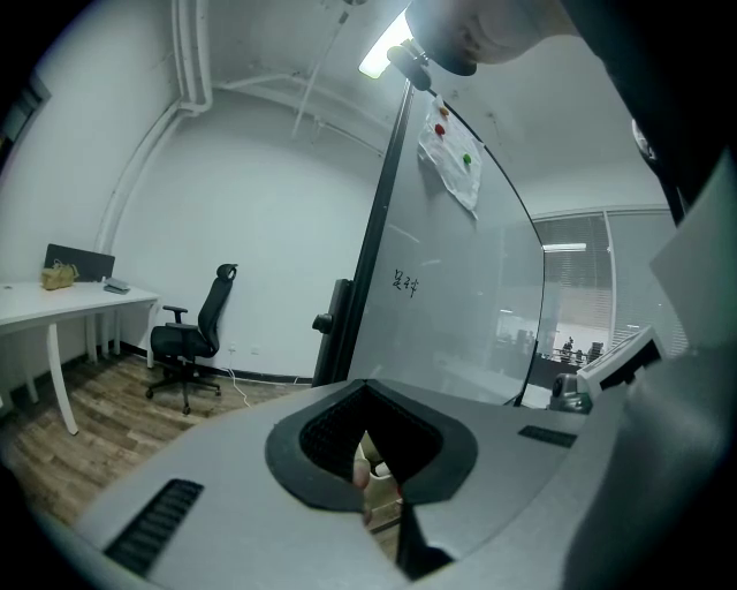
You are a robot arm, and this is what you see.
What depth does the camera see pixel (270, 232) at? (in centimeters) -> 165.6 centimeters
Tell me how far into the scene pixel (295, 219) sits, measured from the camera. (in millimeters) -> 1768 millimeters
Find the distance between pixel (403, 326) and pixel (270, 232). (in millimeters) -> 1909 millimeters
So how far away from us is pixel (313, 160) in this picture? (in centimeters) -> 178.2 centimeters
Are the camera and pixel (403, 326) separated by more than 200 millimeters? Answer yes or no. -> yes
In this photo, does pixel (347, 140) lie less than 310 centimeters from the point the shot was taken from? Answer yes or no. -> yes
